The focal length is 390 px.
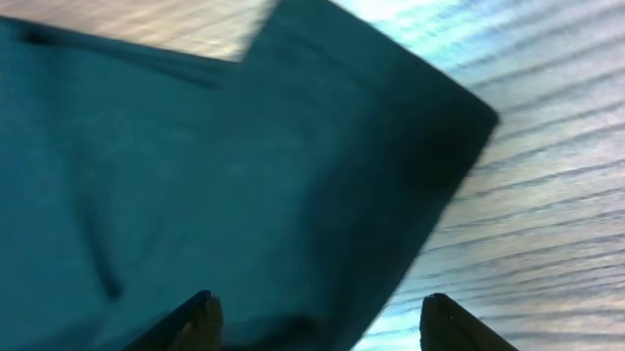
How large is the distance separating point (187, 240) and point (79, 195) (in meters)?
0.063

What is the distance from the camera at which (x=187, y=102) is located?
172 mm

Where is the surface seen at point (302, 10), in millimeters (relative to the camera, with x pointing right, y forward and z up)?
(-4, 154, 66)

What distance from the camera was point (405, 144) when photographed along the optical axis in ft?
0.501

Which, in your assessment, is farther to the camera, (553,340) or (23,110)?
(23,110)

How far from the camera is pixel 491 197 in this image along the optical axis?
149 mm

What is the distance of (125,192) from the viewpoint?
0.188 meters

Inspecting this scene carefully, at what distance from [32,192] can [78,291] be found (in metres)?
0.057

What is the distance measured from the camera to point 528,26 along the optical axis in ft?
0.448

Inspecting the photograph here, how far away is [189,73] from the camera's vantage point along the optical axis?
0.170 m

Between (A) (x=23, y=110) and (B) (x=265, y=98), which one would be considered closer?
(B) (x=265, y=98)

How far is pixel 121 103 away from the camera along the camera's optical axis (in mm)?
180

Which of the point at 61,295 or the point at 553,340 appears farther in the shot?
the point at 61,295

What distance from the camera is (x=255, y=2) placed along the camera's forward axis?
15.9cm

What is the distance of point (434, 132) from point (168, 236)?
0.130 metres

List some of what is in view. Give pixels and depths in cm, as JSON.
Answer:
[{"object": "dark cloth", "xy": [205, 162], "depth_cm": 17.5}]

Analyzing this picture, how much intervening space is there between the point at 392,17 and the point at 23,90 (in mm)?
180

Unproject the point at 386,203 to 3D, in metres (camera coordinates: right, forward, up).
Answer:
(0.030, 0.158, -0.011)
